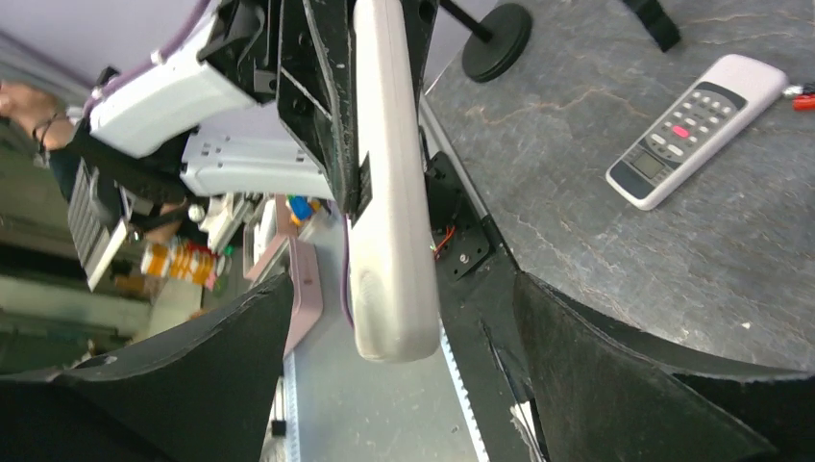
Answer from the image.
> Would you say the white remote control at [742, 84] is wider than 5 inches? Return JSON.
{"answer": false}
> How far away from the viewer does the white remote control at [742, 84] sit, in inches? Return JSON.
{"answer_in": 12.3}
